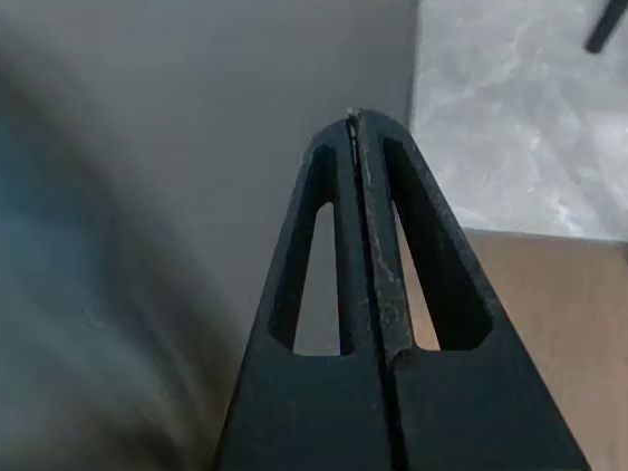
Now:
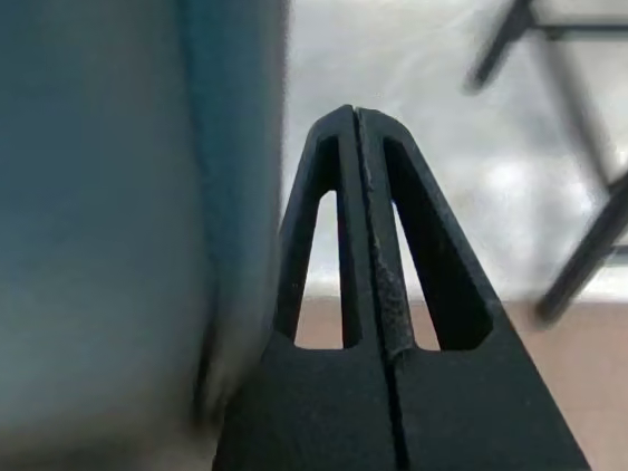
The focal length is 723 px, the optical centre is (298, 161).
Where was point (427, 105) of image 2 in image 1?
[544, 65]
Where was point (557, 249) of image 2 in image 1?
out of view
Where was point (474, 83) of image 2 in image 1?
[593, 43]
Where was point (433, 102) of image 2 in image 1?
[550, 62]
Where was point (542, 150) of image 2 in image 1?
out of view
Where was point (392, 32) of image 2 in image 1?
out of view
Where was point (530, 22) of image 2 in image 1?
out of view
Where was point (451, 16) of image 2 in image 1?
out of view
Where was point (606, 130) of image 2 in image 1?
out of view
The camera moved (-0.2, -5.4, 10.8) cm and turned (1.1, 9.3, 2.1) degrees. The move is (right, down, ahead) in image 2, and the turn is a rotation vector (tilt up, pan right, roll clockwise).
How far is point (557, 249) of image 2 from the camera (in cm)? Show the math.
In image 1: out of view, so can't triangulate
Estimated depth ≈ 91.5 cm
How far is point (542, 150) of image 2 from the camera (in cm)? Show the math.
In image 1: out of view, so can't triangulate
Estimated depth ≈ 101.2 cm
